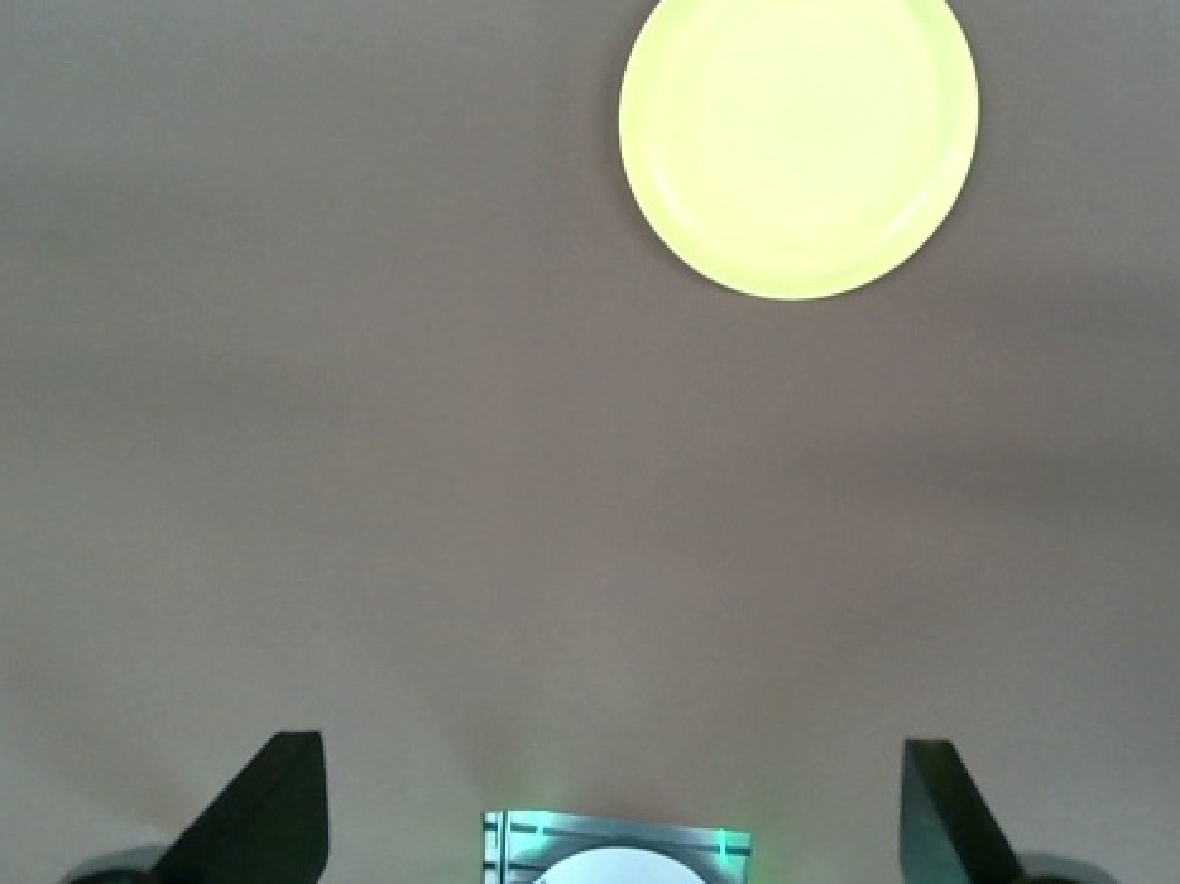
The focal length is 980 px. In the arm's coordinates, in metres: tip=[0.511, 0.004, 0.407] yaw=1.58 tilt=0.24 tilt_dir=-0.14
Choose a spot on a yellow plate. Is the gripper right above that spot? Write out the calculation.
Yellow plate: pixel (797, 89)
Where the gripper would land: (687, 262)
Offset right in the picture: about 0.058 m
Offset up in the picture: about 0.091 m
Picture right, in the arm's axes = (cos(yaw), sin(yaw)) = (cos(1.58), sin(1.58)) = (-0.009, 1.000)
Picture up, in the arm's axes = (-sin(yaw), cos(yaw)) = (-1.000, -0.009)
Move = offset right * picture right + offset up * picture up = 0.058 * (-0.009, 1.000) + 0.091 * (-1.000, -0.009) = (-0.092, 0.057) m
New position = tip + move = (0.511, 0.004) + (-0.092, 0.057) = (0.419, 0.061) m
Distance to move = sqrt((-0.092)^2 + 0.057^2) = 0.108 m
Lined up (within 0.02 m)? 0.108 >= 0.02, so no
